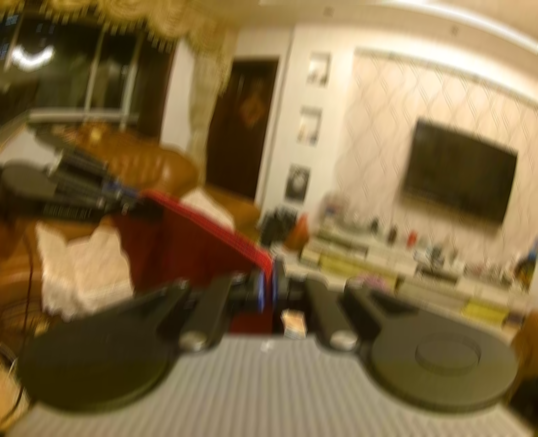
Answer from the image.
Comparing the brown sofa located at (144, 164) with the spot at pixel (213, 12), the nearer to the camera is the brown sofa located at (144, 164).
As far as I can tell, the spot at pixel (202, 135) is 2.99 meters from the camera.
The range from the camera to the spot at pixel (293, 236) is 2.56 meters.
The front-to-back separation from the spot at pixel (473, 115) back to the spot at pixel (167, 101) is 0.79 meters.
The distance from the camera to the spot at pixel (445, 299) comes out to 1.86 meters.
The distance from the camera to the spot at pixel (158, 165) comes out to 1.98 meters.
